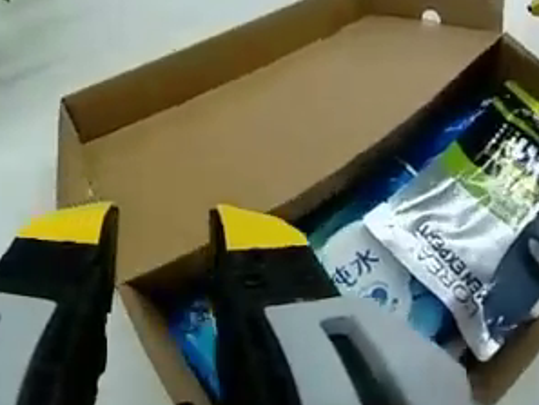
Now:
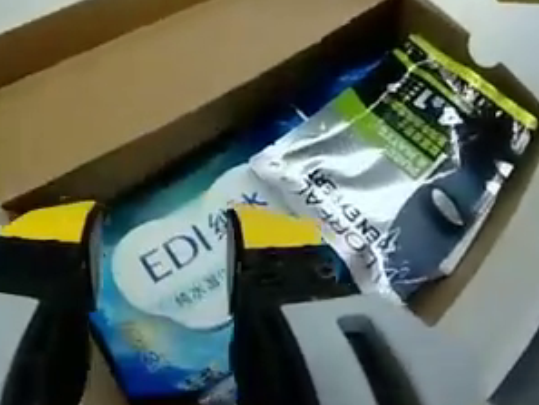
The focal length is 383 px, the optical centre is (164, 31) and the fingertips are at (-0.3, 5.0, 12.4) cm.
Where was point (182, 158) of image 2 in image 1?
[303, 219]
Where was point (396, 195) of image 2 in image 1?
[497, 246]
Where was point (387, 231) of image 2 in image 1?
[488, 282]
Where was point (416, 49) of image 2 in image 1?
[512, 97]
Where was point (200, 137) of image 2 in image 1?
[320, 197]
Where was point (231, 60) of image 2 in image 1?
[344, 117]
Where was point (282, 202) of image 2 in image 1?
[393, 259]
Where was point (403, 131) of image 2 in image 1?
[503, 182]
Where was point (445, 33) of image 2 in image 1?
out of view
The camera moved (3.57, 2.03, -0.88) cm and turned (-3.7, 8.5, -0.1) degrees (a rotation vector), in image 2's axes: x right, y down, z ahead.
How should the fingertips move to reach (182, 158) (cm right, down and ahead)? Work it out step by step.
In image 1: (303, 219)
Lens distortion: too large to triangulate
Estimated depth ≈ 20.3 cm
Right of the camera ≈ 1.0 cm
Down from the camera ≈ 7.0 cm
Offset = (right, down, depth) − fingertips = (1.0, 7.0, 20.3) − (-0.3, 5.0, 12.4) = (1.3, 2.0, 7.9) cm
Between the fingers? no
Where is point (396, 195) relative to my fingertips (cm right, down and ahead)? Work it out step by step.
In image 1: (497, 246)
Lens distortion: too large to triangulate
Estimated depth ≈ 15.9 cm
Right of the camera ≈ 12.0 cm
Down from the camera ≈ 8.5 cm
Offset = (right, down, depth) − fingertips = (12.0, 8.5, 15.9) − (-0.3, 5.0, 12.4) = (12.3, 3.5, 3.5) cm
Between the fingers? no
